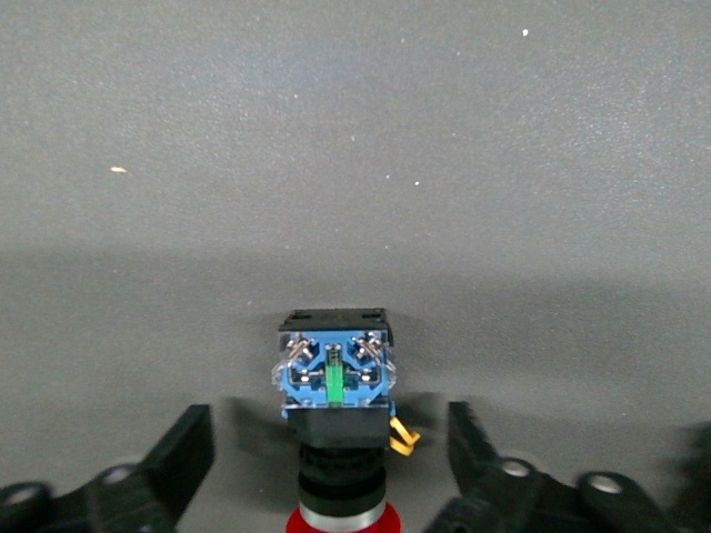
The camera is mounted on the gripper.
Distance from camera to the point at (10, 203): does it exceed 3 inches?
yes

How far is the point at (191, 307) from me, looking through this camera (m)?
It's 0.157 metres away.

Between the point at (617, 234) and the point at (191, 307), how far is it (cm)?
Just about 15.3 centimetres.

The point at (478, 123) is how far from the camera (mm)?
144 millimetres from the camera.

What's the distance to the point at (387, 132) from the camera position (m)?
0.146 metres from the camera.

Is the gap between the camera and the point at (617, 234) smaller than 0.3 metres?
yes

